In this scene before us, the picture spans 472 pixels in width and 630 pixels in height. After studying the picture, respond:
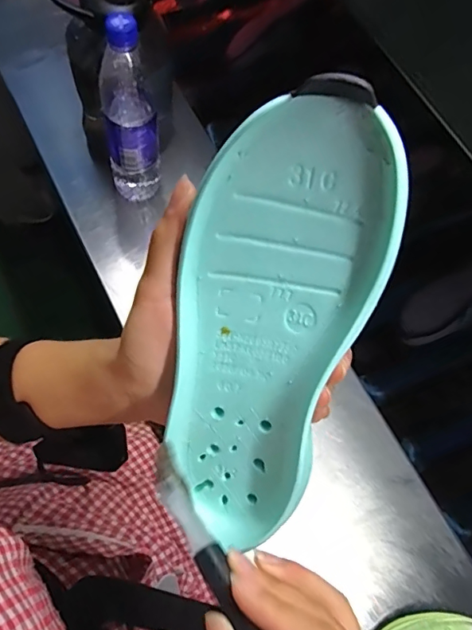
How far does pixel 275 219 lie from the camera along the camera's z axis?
207 mm

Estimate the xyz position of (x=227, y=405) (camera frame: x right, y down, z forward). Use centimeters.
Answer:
(-0.5, 4.6, 23.8)

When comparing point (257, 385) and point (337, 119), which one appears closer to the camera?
point (337, 119)

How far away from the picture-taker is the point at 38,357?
0.276 metres

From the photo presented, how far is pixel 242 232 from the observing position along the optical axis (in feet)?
0.695

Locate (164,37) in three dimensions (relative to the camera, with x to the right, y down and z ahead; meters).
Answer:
(-0.086, -0.323, 0.597)

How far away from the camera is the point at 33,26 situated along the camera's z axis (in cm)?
83.2

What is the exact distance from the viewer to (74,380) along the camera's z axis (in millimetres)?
260

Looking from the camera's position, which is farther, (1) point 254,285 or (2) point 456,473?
(2) point 456,473

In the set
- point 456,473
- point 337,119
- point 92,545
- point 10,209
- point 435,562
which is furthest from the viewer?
point 10,209

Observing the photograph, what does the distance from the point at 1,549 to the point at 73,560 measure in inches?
5.29

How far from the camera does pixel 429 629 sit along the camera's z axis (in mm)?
460

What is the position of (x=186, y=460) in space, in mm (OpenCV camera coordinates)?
(-26, 78, 247)

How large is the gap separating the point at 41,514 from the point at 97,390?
26.5 cm

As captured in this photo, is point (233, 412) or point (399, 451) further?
point (399, 451)

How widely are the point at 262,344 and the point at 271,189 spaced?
0.226 ft

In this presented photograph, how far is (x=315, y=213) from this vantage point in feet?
0.663

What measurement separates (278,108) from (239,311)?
86 mm

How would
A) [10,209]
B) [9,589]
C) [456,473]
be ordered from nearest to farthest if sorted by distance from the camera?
[9,589], [456,473], [10,209]

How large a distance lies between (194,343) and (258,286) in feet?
0.135

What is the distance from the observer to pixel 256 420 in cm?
23.5

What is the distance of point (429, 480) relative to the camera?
684 millimetres

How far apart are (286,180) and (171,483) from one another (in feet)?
0.475
